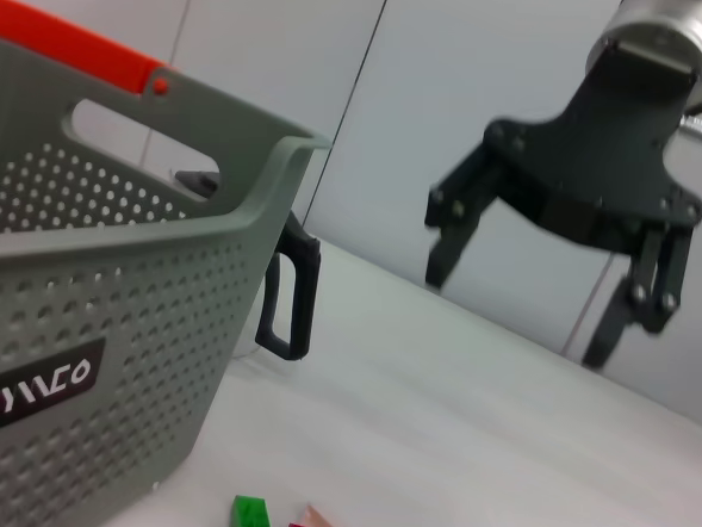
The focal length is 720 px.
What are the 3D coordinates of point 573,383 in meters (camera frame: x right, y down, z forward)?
(0.249, 0.134, 0.816)

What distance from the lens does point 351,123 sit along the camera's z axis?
0.99m

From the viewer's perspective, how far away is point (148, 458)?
338mm

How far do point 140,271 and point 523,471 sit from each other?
0.40m

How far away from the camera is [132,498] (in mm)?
345

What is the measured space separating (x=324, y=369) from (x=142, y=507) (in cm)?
25.5

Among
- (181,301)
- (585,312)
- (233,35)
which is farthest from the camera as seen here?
(585,312)

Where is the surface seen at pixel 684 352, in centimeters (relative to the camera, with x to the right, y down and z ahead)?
(39.0, 10.4, 85.6)

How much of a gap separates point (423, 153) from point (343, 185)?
0.401 feet

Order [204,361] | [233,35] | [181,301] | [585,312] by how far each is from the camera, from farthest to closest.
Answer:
[585,312], [233,35], [204,361], [181,301]

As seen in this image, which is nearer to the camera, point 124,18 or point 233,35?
point 124,18

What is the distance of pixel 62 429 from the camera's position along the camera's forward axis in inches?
10.20

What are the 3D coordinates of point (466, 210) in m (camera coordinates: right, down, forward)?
(0.056, -0.026, 0.350)

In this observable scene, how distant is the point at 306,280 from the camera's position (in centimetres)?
51.7

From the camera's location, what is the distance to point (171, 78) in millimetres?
419

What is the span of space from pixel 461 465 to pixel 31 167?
354 millimetres

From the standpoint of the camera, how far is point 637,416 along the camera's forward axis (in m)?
0.79

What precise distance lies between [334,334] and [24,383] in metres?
0.46

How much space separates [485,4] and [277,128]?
616 mm

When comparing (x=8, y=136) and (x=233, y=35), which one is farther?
(x=233, y=35)

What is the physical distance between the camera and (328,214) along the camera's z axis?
3.339ft

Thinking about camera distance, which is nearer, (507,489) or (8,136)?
(8,136)

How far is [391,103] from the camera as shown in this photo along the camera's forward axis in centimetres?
97.0
